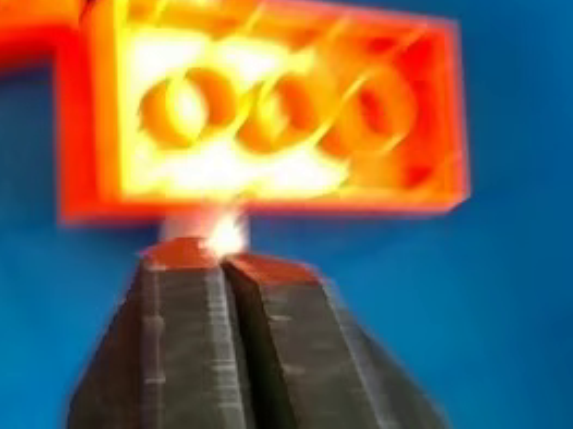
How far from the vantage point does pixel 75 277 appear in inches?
5.57

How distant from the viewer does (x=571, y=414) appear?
6.20 inches

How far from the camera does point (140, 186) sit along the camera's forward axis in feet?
0.41

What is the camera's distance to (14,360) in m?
0.14

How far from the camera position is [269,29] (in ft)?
0.44

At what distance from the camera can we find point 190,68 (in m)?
0.13

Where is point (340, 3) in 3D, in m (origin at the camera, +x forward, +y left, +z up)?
(0.155, -0.009, 0.037)

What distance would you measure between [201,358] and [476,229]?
8.9cm

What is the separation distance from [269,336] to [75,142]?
0.07 metres

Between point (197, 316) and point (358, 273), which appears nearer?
point (197, 316)

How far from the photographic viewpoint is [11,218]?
0.14m

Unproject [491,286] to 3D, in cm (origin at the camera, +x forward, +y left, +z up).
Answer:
(15.7, -3.5, -1.3)

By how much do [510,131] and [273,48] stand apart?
0.159ft

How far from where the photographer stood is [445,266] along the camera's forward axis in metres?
0.15

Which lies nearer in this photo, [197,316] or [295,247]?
[197,316]

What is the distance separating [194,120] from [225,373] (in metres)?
0.06

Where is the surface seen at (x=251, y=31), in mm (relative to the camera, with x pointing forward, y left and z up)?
(134, 6, 28)

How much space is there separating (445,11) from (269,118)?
0.05 metres

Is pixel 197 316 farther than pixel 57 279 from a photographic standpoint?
No

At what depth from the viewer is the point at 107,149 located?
125 millimetres

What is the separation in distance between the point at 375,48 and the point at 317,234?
32mm
